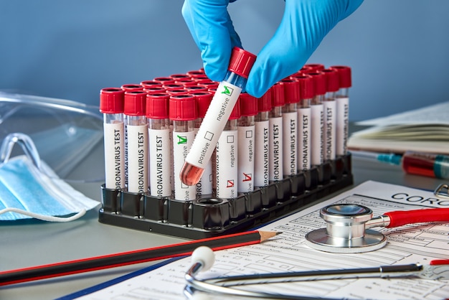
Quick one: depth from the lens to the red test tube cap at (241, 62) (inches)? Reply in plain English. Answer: Looks like 24.6 inches.
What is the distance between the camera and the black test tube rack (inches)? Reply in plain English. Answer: About 25.2 inches from the camera.
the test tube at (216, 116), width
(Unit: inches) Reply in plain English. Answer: Looks like 0.5 inches.
